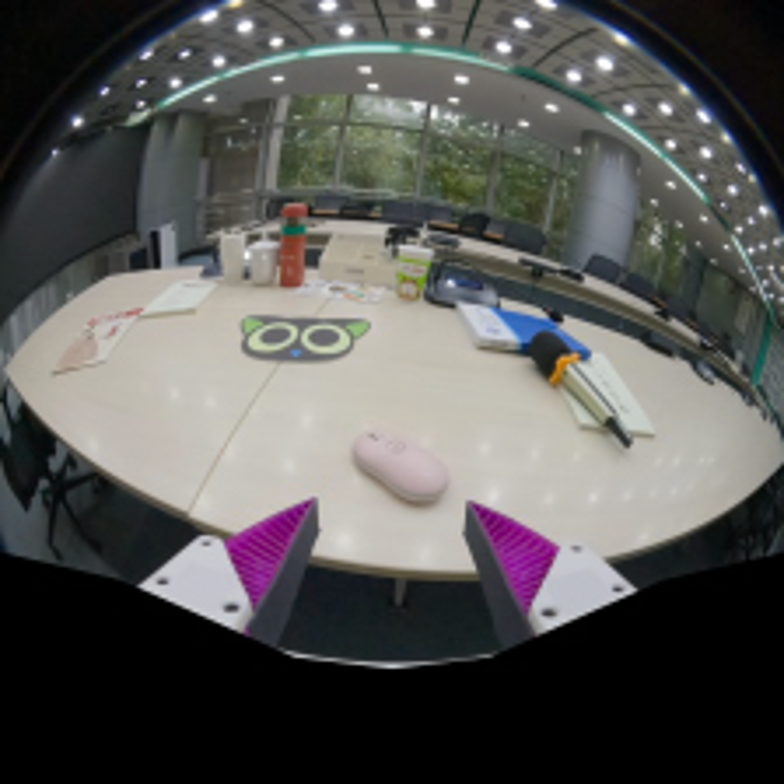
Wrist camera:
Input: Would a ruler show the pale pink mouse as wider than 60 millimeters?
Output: No.
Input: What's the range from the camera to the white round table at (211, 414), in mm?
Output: 333 millimeters.
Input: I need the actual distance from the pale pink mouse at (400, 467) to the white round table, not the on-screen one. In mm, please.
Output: 241 millimeters.
